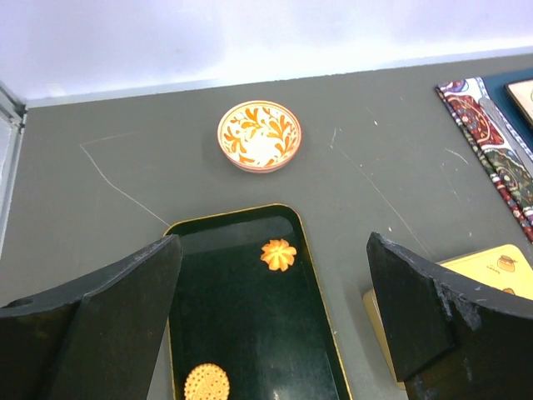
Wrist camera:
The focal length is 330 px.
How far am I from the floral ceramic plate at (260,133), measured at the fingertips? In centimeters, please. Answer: about 35.7 cm
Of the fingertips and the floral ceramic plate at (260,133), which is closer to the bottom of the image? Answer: the fingertips
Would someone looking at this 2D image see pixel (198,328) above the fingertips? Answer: no
